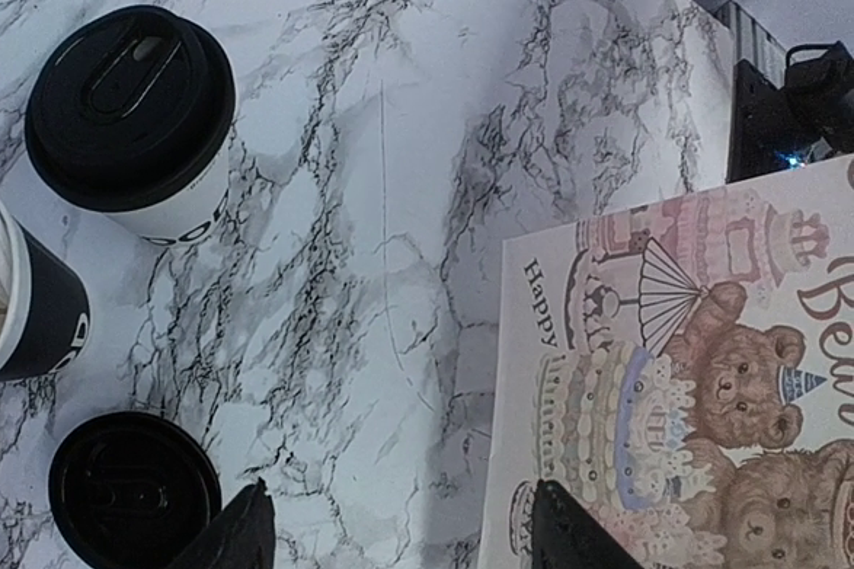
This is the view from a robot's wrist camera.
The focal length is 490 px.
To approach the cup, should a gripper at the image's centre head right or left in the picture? Left.
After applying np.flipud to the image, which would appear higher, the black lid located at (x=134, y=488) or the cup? The black lid.
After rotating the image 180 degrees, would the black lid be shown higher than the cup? Yes.
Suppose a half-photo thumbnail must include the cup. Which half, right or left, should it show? Left.
